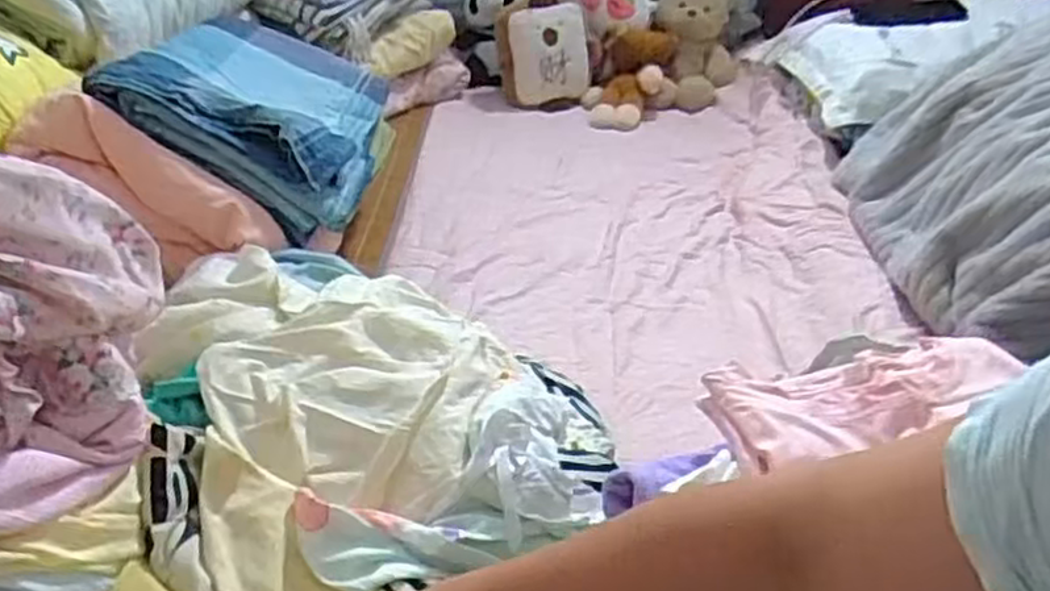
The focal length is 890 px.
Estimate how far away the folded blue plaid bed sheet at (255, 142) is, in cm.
104.8
